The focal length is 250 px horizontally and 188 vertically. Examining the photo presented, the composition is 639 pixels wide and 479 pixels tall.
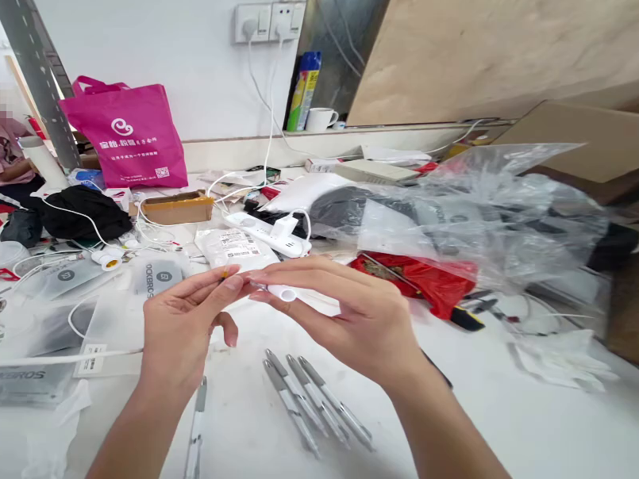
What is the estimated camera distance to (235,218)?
0.612 meters

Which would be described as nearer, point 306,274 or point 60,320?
point 306,274

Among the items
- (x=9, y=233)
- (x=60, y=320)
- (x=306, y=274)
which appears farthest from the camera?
(x=9, y=233)

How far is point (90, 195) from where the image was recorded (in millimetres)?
472

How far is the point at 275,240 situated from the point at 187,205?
249 mm

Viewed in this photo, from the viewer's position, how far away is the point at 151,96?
22.76 inches

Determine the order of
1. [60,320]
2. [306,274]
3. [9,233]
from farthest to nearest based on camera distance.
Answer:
[9,233] > [60,320] > [306,274]

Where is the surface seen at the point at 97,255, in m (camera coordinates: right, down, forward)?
(-0.442, 0.042, 0.393)

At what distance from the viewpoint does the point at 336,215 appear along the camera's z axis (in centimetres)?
63.0

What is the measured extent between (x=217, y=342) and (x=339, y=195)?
0.506 m

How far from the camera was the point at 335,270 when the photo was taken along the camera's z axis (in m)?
0.211

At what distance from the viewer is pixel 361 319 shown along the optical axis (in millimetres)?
196

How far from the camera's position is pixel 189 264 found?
18.95 inches

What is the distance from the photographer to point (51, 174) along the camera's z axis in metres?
0.587

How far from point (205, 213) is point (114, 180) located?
0.373m

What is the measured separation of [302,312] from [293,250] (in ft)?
1.291

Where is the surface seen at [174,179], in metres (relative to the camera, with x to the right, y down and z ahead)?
(-0.455, -0.269, 0.726)

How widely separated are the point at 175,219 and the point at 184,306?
0.468m

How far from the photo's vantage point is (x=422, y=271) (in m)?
0.586

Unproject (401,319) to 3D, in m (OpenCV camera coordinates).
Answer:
(0.048, 0.069, 0.195)

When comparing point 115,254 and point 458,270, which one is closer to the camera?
point 115,254

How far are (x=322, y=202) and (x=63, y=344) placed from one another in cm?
64.4
